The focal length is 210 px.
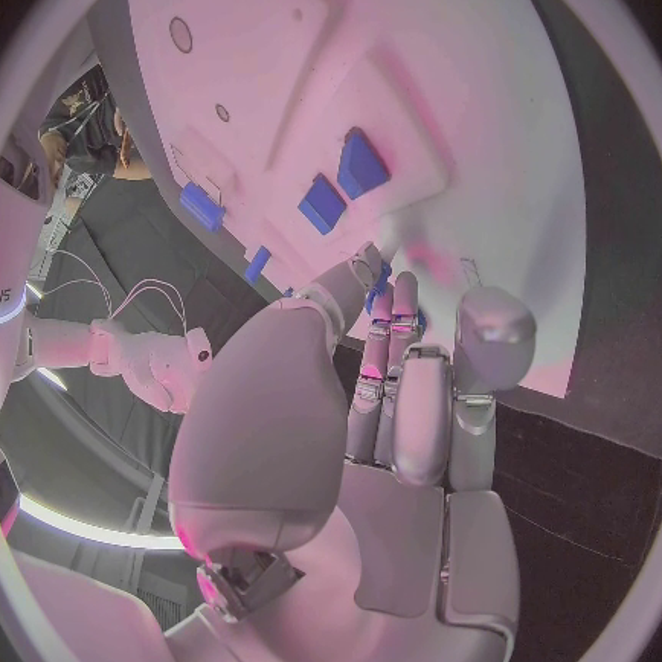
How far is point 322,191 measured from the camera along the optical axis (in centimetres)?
10.8

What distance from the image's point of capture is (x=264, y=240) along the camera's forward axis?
0.759 ft

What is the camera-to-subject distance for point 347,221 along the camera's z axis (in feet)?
0.43

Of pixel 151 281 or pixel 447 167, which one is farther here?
pixel 151 281

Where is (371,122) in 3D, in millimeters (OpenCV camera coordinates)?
(16, -68, 68)

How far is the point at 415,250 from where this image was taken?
0.376ft

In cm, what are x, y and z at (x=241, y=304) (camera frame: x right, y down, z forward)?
(-52.5, -12.9, 115.6)

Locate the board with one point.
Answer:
(470, 115)

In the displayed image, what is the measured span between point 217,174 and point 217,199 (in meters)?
0.03

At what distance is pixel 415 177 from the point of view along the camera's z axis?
76 millimetres

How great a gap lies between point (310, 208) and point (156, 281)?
125.5 centimetres

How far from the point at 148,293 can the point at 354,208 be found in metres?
1.34

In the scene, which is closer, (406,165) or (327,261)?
(406,165)

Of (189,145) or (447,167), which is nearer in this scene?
(447,167)

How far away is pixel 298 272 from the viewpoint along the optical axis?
25.2 centimetres

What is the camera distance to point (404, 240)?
0.373 ft

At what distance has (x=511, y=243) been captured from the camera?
0.222 ft
